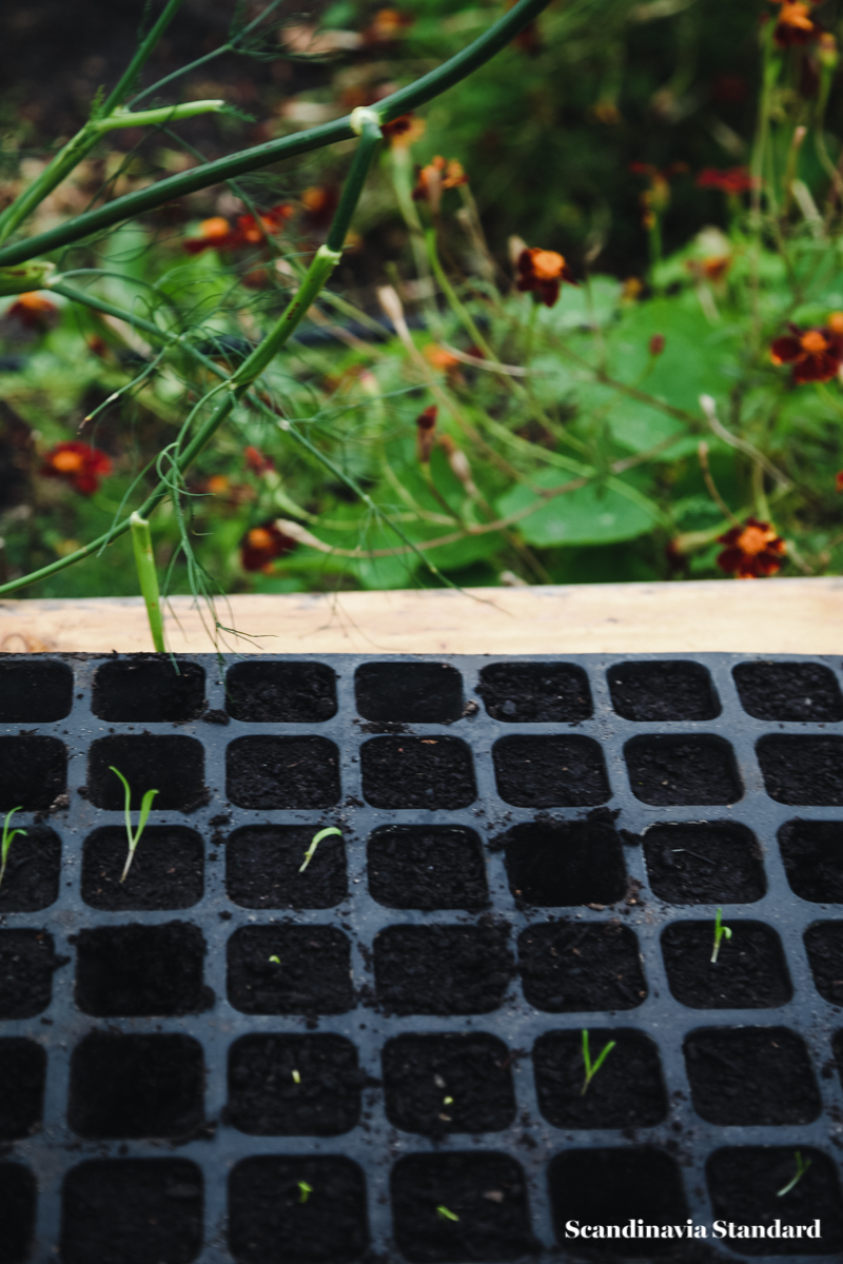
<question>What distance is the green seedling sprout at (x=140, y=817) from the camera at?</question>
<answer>41.0 centimetres.</answer>
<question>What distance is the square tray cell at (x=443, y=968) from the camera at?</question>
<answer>39.9 centimetres.</answer>
